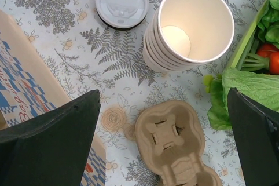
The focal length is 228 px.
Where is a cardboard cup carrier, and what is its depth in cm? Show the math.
Position in the image: (180, 155)
Edges: (149, 168), (204, 149)
Size in pixels = sqrt((204 - 149)**2 + (168 - 149)**2) = 58 px
Real size ~ 9.1 cm
Distance = focal length * real size / size in pixels = 228 * 9.1 / 58 = 35.8 cm
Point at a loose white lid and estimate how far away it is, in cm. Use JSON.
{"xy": [122, 3], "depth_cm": 40.2}
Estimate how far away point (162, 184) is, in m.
0.342
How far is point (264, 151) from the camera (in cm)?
9.5
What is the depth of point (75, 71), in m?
0.394
